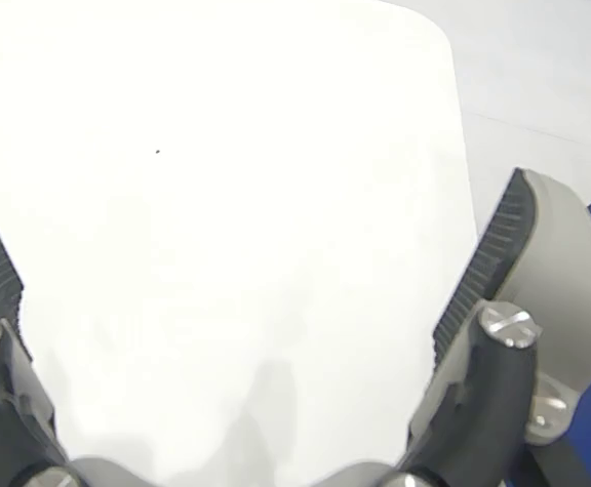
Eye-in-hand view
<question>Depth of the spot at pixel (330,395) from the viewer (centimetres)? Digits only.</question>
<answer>28.8</answer>
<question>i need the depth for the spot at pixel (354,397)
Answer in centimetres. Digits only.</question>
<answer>29.1</answer>
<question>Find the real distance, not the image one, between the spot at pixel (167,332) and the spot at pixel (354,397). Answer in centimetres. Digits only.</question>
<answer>10.8</answer>
